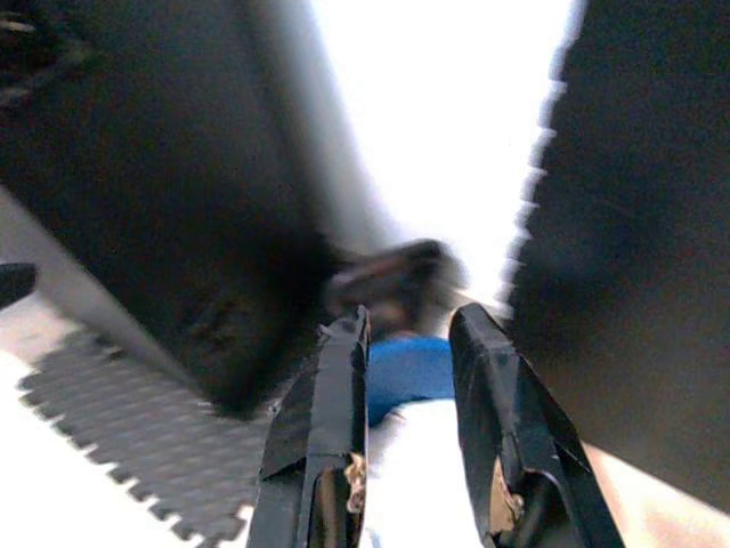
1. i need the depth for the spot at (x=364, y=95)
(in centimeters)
66.2
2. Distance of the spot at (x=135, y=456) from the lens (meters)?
0.797
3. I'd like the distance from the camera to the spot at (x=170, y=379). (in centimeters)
87.7
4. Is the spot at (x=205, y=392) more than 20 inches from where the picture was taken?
Yes.
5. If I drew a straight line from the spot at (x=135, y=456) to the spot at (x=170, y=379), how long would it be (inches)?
5.6
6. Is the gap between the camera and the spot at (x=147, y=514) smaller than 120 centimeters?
Yes.
